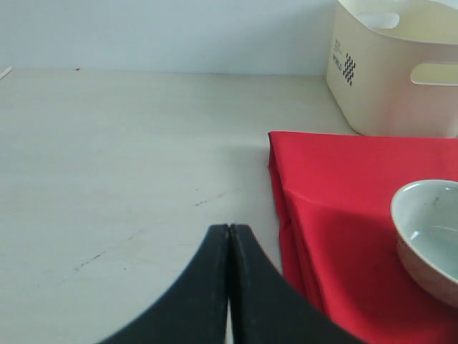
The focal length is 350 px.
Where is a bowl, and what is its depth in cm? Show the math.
Position in the image: (429, 237)
Edge pixels: (424, 180), (424, 289)
Size in pixels = 289 - 180 = 109 px
True size ≈ 8.9 cm
Distance = focal length · true size / size in pixels = 350 · 8.9 / 109 = 28.6 cm
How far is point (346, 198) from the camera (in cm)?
33.8
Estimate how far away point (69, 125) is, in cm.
48.0
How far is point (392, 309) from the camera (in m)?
0.250
